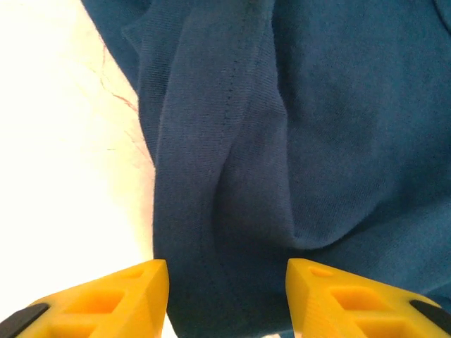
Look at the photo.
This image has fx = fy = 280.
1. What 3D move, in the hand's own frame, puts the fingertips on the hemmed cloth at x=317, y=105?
1.4 in right; 1.9 in up; 1.5 in forward
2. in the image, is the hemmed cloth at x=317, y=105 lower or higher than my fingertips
higher
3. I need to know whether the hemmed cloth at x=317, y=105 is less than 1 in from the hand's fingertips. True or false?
false
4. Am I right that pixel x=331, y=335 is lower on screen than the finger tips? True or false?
true
